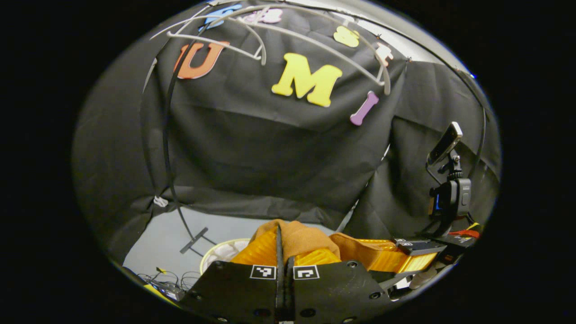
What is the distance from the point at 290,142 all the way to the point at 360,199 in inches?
33.03

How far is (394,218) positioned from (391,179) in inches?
13.41

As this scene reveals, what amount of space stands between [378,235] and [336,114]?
106.7cm

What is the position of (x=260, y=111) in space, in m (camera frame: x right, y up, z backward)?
(-0.125, 0.286, -0.618)

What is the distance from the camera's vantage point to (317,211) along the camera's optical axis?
3.465ft

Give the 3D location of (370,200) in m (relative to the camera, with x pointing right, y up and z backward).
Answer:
(0.671, -0.319, -0.990)

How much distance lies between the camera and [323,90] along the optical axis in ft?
2.000

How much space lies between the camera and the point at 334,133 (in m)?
0.760

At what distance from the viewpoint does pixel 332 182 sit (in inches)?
37.92

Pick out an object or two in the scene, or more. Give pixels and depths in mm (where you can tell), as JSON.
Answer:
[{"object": "hanger", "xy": [279, 31]}, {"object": "cloth", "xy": [299, 238], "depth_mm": 107}]

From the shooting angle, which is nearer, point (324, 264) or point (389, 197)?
point (324, 264)

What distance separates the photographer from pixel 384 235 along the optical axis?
813 millimetres

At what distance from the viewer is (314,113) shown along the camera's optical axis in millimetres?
673

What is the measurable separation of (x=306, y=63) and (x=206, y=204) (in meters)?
1.087

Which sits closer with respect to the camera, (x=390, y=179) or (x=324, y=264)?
(x=324, y=264)

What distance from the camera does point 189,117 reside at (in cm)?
55.6

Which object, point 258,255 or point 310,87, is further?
point 310,87

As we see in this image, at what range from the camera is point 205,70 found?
1.481ft
